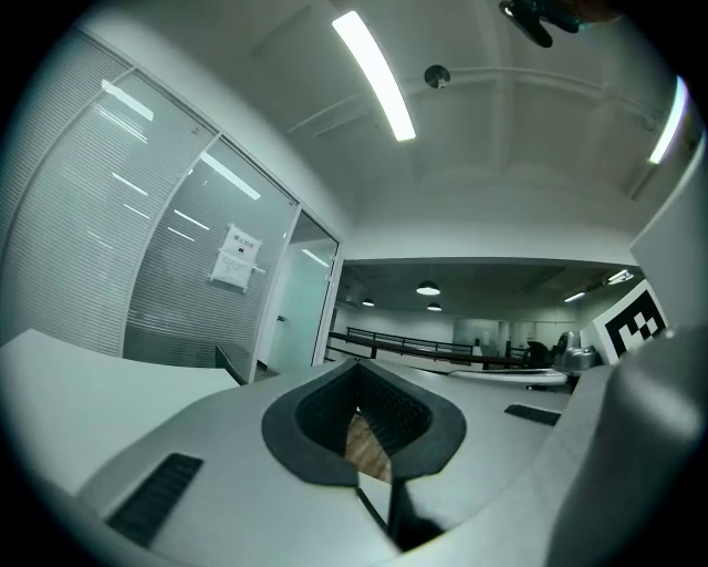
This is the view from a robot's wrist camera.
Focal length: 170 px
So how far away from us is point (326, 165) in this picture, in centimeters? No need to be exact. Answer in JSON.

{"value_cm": 212}

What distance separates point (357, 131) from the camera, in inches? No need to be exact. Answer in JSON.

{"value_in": 72}

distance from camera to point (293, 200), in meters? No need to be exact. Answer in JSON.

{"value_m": 1.73}

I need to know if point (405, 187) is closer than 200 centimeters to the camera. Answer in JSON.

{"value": false}

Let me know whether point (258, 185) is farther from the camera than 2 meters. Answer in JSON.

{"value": false}

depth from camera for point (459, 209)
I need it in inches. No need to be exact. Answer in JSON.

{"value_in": 80}

